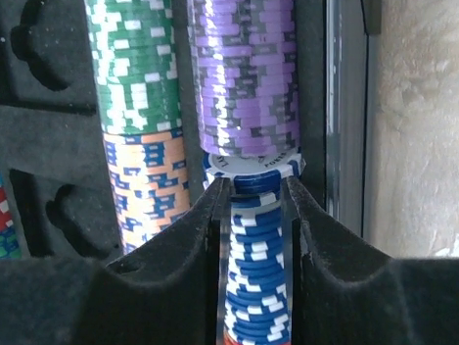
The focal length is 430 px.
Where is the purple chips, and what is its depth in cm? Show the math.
Position in the image: (245, 44)
Edge pixels: (191, 52), (296, 45)
Apparent span = sqrt((296 - 191)^2 + (52 - 45)^2) = 105 px
Actual span ≈ 3.5 cm
Distance = focal length * actual span / apparent span = 430 * 3.5 / 105 = 14.3 cm
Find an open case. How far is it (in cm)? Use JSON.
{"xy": [346, 44], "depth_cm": 13.9}
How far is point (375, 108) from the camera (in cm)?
18.0
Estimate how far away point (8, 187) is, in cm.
26.4
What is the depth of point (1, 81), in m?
0.247
